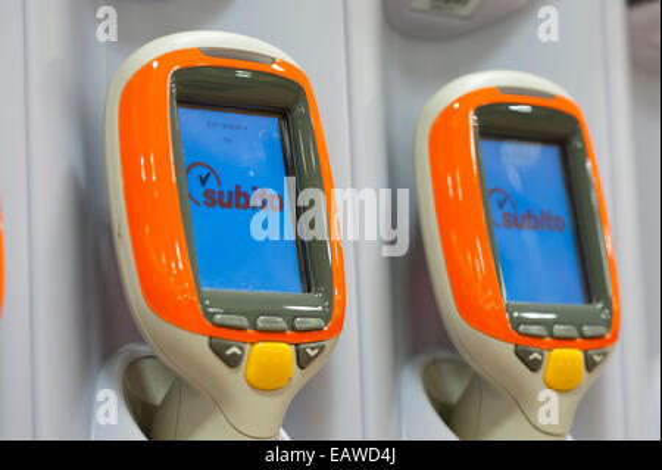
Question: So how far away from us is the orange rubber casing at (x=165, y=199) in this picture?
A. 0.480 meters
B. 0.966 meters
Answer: A.

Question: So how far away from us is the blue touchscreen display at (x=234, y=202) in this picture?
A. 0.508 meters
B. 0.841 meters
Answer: A.

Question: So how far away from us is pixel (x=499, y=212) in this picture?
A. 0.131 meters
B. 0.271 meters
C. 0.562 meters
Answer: C.

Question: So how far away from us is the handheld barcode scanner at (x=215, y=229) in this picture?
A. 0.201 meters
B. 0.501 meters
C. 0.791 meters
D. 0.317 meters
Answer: B.

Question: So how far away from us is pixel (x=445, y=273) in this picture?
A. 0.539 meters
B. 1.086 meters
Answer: A.

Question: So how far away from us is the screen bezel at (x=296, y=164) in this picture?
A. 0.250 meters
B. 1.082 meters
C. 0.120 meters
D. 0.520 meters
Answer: D.

